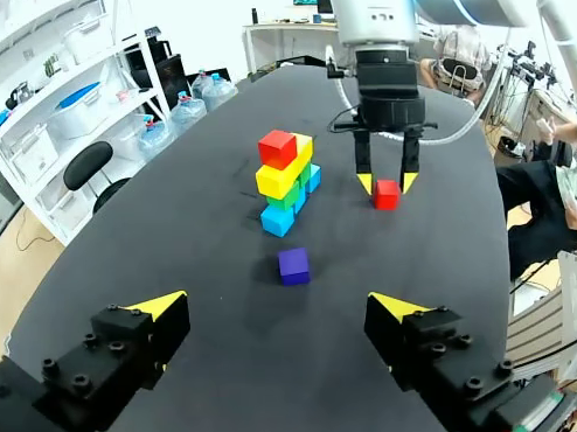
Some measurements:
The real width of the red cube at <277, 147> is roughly 4.1cm.
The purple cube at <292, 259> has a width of 3.0cm.
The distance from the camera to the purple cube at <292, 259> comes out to 26.0cm.
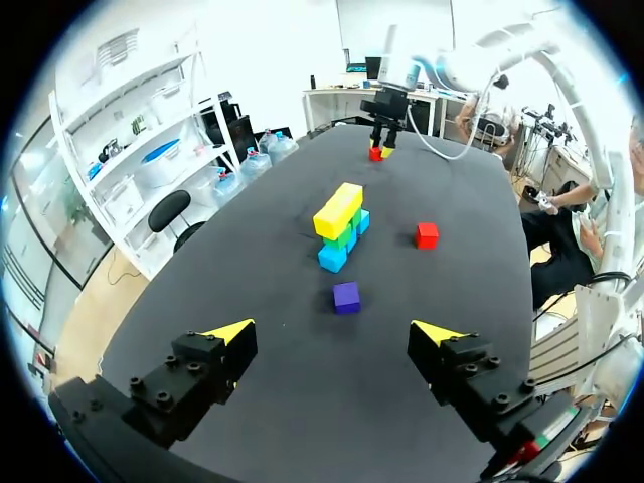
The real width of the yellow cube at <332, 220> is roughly 3.8cm.
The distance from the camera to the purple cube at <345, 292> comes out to 26.0cm.
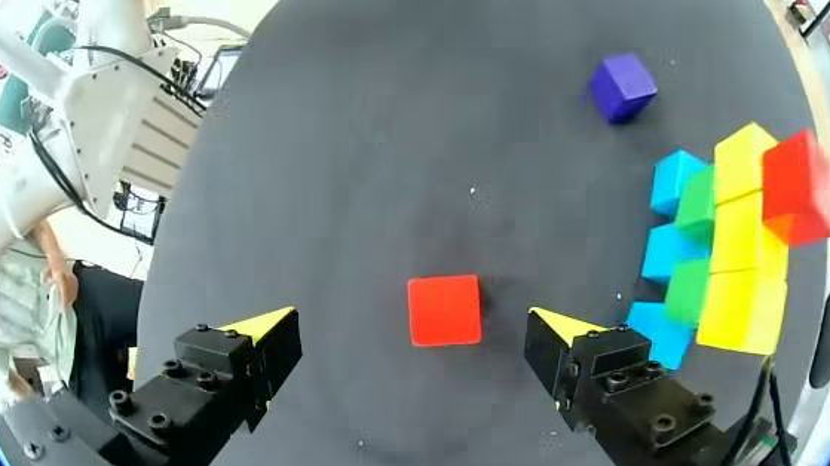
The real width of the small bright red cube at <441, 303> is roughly 2.9cm.
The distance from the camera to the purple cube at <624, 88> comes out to 14.3cm.
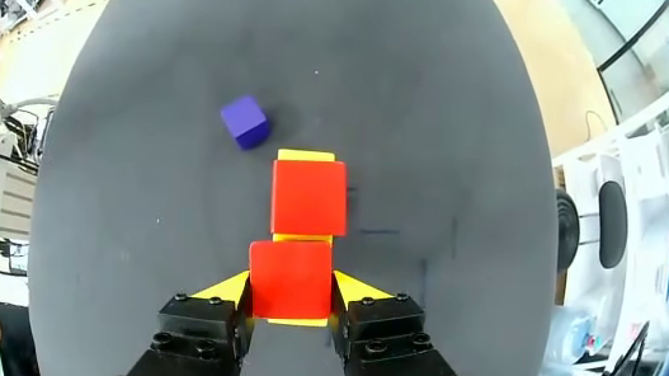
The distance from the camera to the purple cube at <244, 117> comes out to 21.1cm.
